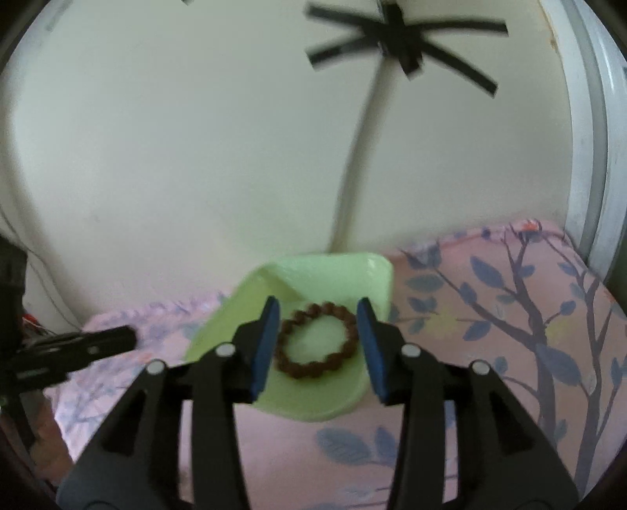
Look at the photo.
Point (218,360) or point (377,71), farther from camera?
Point (377,71).
Point (399,154): more than 500 millimetres from the lens or not? (yes/no)
No.
Could you tell me how far apart point (388,435) and point (218,360) really are?
138 millimetres.
Based on this photo, what's the distance between point (388,91) and point (399,154)?
66 millimetres.
Does the gap between the lens and point (388,435) exceed 67 millimetres? (yes/no)
Yes.
Give me the depth of point (388,91).
191 millimetres.
